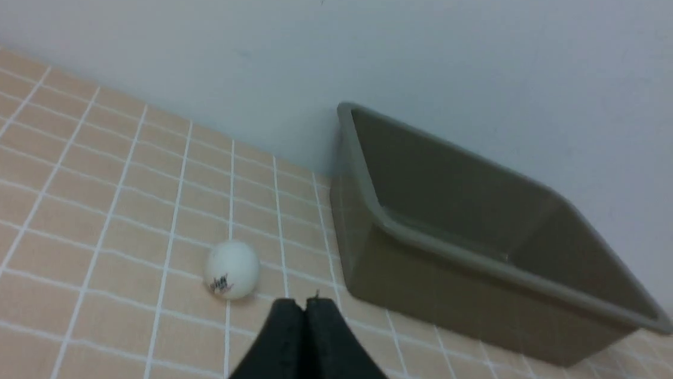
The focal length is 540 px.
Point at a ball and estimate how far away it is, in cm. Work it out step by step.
Location: (232, 268)
Edge pixels: (228, 300), (235, 240)
Span in pixels = sqrt((235 - 228)^2 + (300 - 240)^2) = 60 px
Real span ≈ 4.1 cm
Depth = focal length * real span / span in pixels = 540 * 4.1 / 60 = 36.9 cm
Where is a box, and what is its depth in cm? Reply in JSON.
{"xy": [482, 263], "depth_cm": 40.1}
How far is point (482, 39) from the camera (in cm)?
55.3
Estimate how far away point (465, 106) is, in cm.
59.2
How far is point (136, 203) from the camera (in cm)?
43.0
